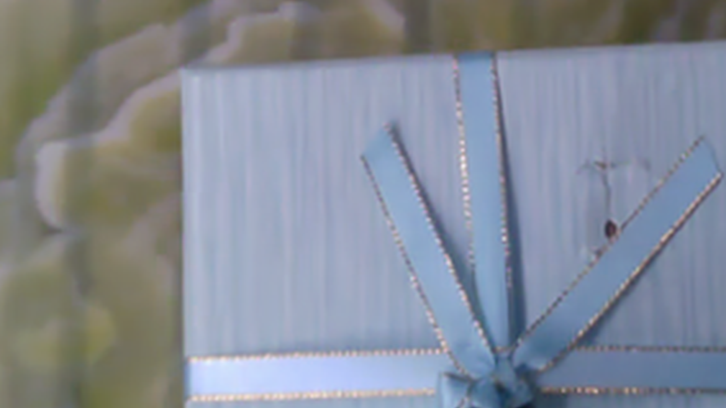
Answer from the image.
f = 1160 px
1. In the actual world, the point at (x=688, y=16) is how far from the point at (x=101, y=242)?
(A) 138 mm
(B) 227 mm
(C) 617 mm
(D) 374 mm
(B) 227 mm
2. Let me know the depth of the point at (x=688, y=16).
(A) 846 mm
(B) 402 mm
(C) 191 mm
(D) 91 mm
(B) 402 mm
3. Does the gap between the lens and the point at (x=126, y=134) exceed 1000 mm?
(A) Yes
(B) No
(B) No
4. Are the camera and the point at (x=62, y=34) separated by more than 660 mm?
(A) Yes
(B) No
(B) No
